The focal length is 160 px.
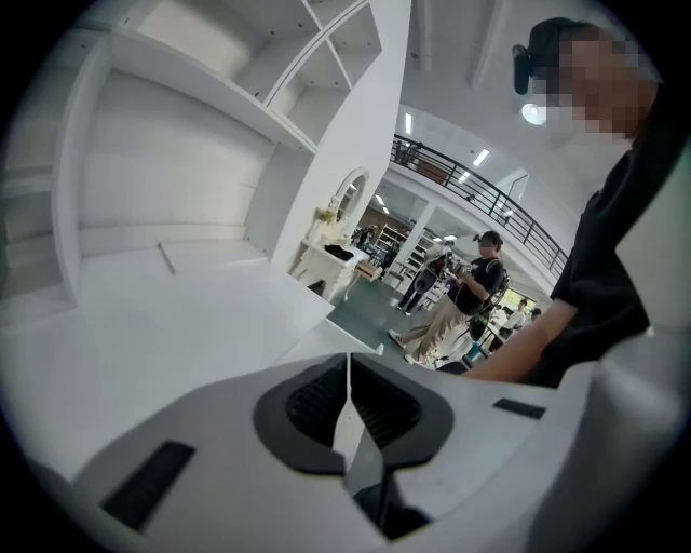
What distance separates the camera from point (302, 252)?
144.8 centimetres

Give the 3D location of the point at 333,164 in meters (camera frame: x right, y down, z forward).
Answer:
(-0.093, -0.818, 1.050)

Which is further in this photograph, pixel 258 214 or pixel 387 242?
pixel 387 242

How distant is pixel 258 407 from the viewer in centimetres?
4.9

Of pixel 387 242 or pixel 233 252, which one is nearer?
pixel 233 252

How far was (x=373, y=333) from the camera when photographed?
2129mm

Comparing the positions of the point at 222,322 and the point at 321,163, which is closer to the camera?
the point at 222,322

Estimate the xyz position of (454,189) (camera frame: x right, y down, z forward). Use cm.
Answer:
(274.7, -222.2, 340.8)

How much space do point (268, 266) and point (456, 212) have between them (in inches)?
166.90

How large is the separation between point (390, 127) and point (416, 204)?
3.361 meters

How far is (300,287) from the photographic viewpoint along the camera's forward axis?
0.665 meters

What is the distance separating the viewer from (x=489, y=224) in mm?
3058

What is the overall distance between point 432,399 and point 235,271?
0.650 meters

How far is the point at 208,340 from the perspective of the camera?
0.938 feet

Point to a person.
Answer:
(463, 291)

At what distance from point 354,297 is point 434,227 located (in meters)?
3.677

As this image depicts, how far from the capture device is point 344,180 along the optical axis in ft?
4.347

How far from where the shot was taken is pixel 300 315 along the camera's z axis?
523 millimetres
